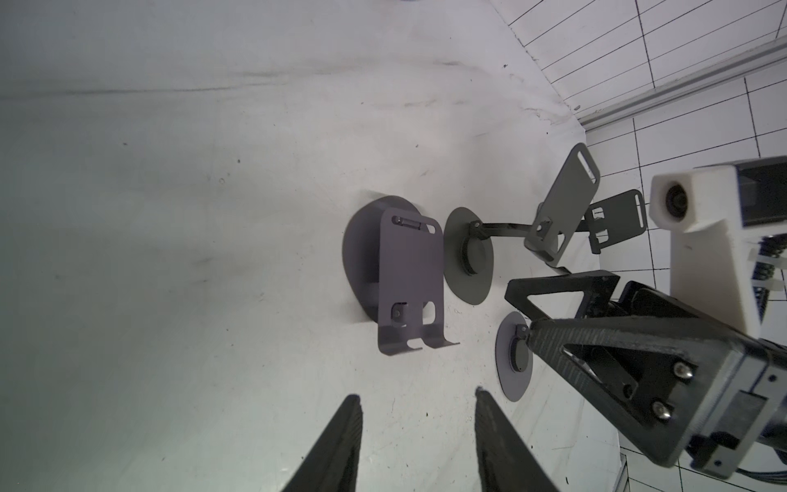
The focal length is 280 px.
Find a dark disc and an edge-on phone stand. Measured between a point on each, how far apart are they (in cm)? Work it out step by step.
Dark disc: at (468, 285), depth: about 25.5 cm
Edge-on phone stand: at (392, 244), depth: about 16.9 cm
Offset across the image: about 7.5 cm
Depth offset = 25.5 - 16.9 = 8.6 cm
Total distance = sqrt(offset across the image^2 + depth offset^2) = sqrt(7.5^2 + 8.6^2) = 11.4 cm
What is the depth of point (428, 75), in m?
0.245
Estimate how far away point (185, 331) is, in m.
0.111
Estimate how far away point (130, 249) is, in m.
0.102
